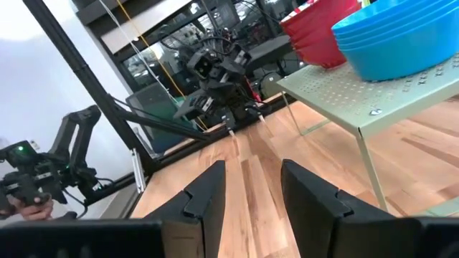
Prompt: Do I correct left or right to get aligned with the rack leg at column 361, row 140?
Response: right

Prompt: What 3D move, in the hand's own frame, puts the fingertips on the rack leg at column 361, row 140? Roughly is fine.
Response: right 4 inches, down 1 inch, forward 4 inches

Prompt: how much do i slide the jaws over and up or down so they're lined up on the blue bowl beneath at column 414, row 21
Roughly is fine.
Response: right 6 inches, up 3 inches

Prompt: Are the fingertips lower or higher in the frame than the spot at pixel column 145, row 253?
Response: higher

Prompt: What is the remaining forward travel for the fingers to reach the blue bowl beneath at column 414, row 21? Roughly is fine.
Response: 5 inches

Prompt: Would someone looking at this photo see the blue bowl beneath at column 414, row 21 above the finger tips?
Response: yes

